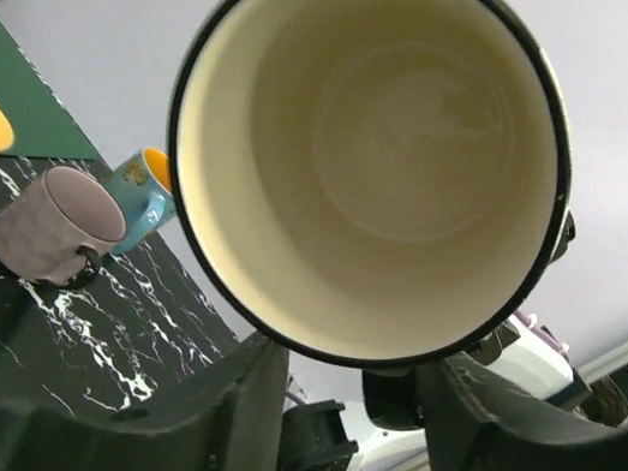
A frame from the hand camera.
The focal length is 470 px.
Is it accurate to tell a viewer of this photo that the cream mug at <370, 139> sits on the right side of the mauve mug at <52, 236>?
A: no
B: yes
B
If the arm adds an item to the right end of the row formed by the mauve mug at <52, 236> and the cream mug at <370, 139>, which one does it go next to, the mauve mug at <52, 236> or the cream mug at <370, 139>?
A: the mauve mug
B: the cream mug
B
Which would a lidar pulse from the camera bounce back from later: the mauve mug at <52, 236> or the cream mug at <370, 139>?
A: the mauve mug
B: the cream mug
A
